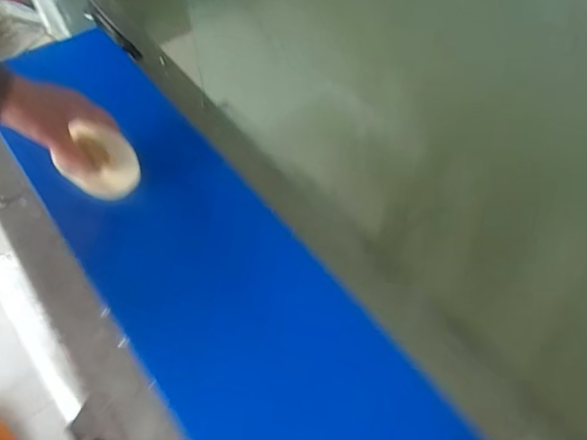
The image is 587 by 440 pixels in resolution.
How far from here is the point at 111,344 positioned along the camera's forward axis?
1.556ft

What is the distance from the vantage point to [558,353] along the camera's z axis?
1.467 meters

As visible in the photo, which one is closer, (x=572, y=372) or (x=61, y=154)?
(x=61, y=154)

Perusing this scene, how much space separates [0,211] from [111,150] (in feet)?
0.482

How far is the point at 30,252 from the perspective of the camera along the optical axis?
531 mm

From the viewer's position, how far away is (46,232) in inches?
21.38

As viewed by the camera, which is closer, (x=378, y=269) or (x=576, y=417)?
(x=576, y=417)

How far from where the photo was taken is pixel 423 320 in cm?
174.8

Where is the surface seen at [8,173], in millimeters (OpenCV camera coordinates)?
(-350, -57, 607)

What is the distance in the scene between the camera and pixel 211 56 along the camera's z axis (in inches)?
53.67

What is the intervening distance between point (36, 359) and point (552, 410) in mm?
1444

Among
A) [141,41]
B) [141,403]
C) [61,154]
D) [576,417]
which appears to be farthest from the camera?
[576,417]

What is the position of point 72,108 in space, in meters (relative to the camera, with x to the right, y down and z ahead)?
(-0.237, -0.120, 0.530)

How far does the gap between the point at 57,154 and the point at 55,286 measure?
142 millimetres

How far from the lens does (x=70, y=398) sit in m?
1.228

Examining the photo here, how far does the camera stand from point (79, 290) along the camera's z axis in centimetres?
50.7

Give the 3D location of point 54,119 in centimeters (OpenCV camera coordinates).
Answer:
(-24.4, -10.3, 50.4)

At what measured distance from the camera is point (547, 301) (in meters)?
1.501

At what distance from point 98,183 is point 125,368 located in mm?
217

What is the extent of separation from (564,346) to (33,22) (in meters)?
2.448

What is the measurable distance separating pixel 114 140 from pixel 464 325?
140.2cm

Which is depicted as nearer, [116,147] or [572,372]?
[116,147]

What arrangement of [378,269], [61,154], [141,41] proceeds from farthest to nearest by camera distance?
[378,269] → [141,41] → [61,154]
